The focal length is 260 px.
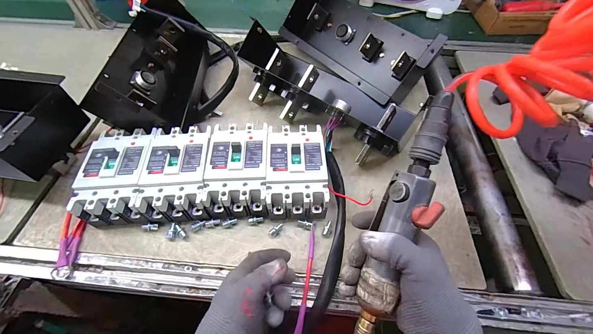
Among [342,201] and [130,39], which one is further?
[130,39]

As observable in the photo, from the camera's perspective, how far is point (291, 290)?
375 mm

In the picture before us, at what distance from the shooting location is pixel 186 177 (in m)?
0.386

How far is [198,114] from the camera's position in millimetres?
518

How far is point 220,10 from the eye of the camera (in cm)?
81.2

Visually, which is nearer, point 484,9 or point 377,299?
point 377,299

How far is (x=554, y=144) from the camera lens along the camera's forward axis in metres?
0.457

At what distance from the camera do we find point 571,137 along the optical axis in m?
0.452

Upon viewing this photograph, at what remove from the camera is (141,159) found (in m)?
0.398

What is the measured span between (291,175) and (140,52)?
0.437 m

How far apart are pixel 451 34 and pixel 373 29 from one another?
1.078ft

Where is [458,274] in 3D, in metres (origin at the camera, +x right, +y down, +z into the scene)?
(0.235, 0.155, 0.376)

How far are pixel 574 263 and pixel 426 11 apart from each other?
72.2 cm

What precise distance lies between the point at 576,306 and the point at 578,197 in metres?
0.185

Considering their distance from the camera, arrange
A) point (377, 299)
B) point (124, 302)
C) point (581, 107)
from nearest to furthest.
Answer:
point (377, 299)
point (581, 107)
point (124, 302)

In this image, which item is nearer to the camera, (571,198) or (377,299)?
(377,299)

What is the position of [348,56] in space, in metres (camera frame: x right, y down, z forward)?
(0.129, -0.273, 0.643)

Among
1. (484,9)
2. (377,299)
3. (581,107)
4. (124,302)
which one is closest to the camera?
(377,299)

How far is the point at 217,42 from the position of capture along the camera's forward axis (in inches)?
24.11

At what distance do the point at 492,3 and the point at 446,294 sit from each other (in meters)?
0.839

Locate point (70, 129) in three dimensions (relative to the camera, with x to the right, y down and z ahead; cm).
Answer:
(-37.1, -6.2, 42.6)

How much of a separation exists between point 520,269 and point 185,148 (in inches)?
21.61

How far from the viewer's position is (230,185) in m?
0.385
